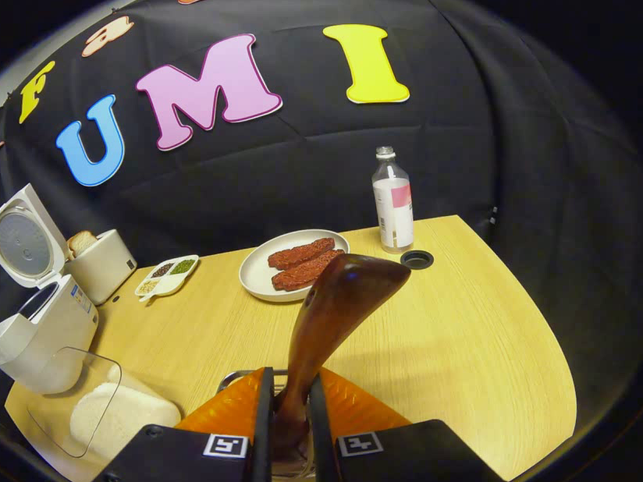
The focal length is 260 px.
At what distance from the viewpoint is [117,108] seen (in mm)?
441

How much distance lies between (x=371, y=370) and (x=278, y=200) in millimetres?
499

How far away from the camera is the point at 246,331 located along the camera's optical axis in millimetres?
316

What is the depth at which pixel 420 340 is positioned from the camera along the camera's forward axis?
0.239m

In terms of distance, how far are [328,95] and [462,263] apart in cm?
47.2

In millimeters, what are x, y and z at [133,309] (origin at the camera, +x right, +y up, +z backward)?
(-423, -171, -427)

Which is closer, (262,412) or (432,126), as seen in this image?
(262,412)

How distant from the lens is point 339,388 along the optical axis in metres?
0.105

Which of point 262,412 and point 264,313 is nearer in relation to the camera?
point 262,412

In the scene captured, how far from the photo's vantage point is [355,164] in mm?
562

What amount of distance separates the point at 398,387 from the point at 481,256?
0.872 feet

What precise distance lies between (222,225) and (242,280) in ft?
1.013

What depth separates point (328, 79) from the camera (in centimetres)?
45.7

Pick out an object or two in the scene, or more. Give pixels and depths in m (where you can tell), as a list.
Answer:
- cooker [42, 340]
- chopstick holder [228, 381]
- wooden spoon [335, 301]: 0.089 m
- bottle [392, 203]: 0.361 m
- divided dish [168, 274]: 0.518 m

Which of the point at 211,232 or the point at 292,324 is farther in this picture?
the point at 211,232

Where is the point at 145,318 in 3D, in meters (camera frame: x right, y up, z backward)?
(-0.349, -0.173, -0.386)

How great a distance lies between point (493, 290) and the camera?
270 millimetres

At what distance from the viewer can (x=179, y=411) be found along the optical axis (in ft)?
0.633
